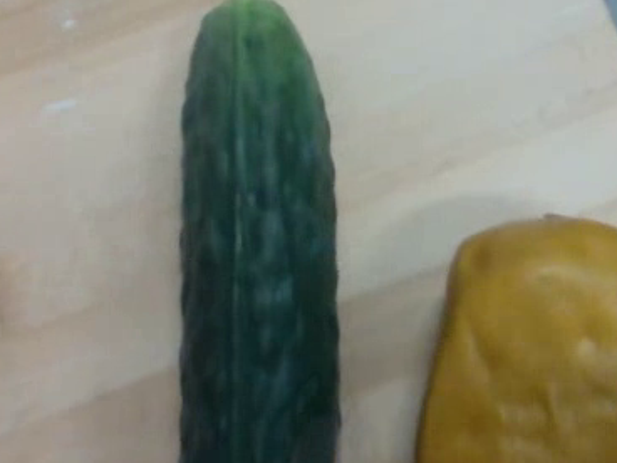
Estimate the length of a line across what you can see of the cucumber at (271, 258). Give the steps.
Real span ≈ 3.6 cm
Opposite edges: (181, 258), (336, 258)
Apparent span = 336 - 181 = 155 px
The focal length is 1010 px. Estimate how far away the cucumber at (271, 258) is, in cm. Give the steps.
Depth = focal length × real span / apparent span = 1010 × 3.6 / 155 = 23.5 cm
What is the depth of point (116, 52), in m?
0.293
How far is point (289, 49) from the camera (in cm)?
24.5
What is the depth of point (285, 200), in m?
0.230
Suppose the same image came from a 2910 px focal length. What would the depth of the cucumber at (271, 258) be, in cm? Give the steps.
Depth = focal length × real span / apparent span = 2910 × 3.6 / 155 = 67.6 cm
